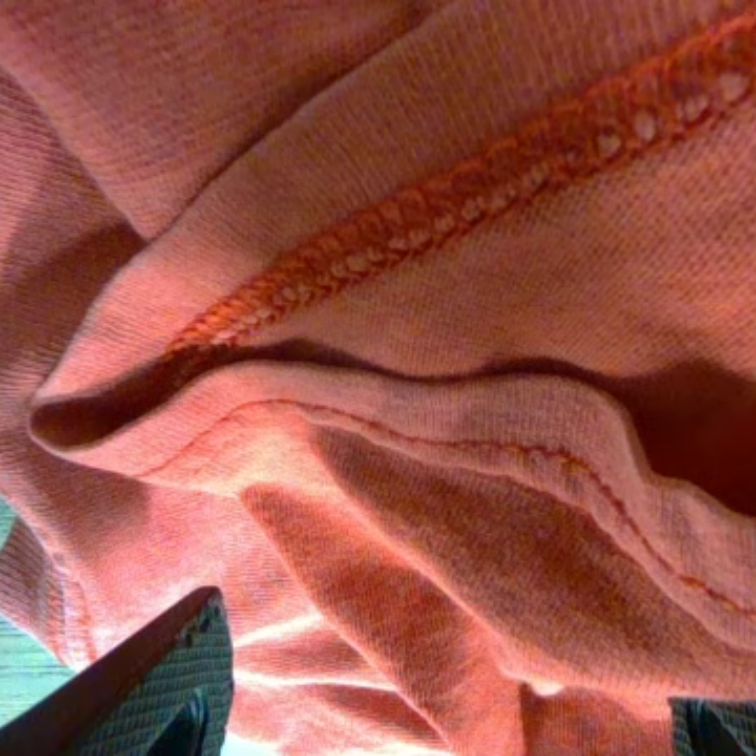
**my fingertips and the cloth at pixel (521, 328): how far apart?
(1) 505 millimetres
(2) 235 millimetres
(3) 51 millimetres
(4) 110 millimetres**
(3) 51 millimetres

